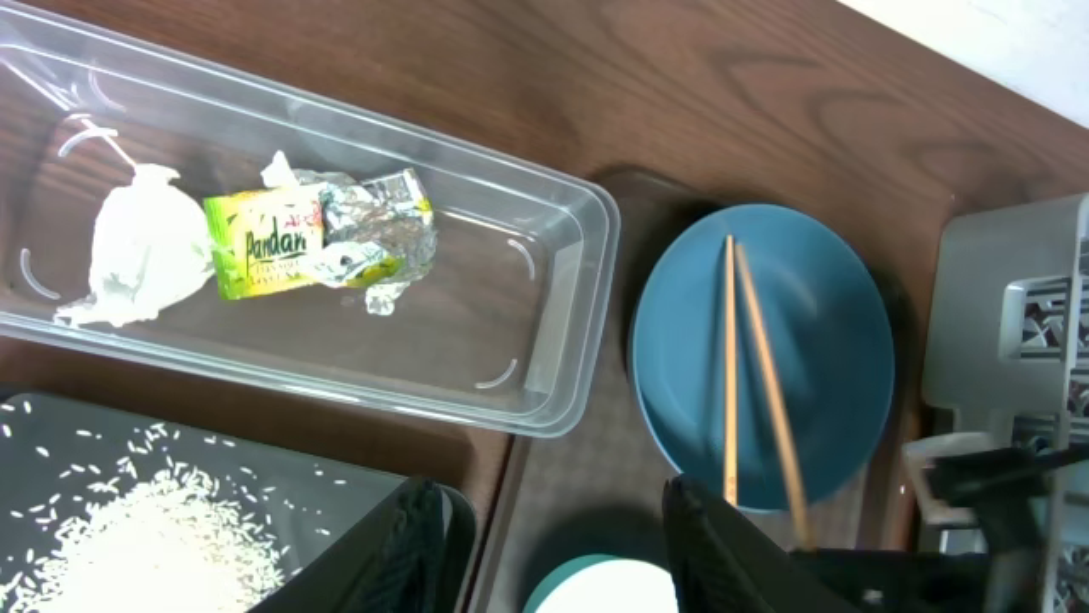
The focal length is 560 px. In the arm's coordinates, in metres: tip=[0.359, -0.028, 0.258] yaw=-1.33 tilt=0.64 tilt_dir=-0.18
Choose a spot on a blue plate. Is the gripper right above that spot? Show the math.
Blue plate: pixel (826, 320)
Where the gripper would land: (437, 420)
Offset right in the image ≈ 0.291 m
Offset up in the image ≈ 0.061 m
Image right, in the arm's axes = (cos(yaw), sin(yaw)) = (cos(-1.33), sin(-1.33)) = (0.238, -0.971)
Image up, in the arm's axes = (-sin(yaw), cos(yaw)) = (0.971, 0.238)
Move = offset right × image right + offset up × image up = 0.291 × (0.238, -0.971) + 0.061 × (0.971, 0.238) = (0.128, -0.268) m
Target = tip + move = (0.359, -0.028) + (0.128, -0.268) = (0.487, -0.296) m
Length of the move = √(0.128² + (-0.268)²) = 0.297 m
Lined up (within 0.02 m)? 0.297 ≥ 0.02, so no
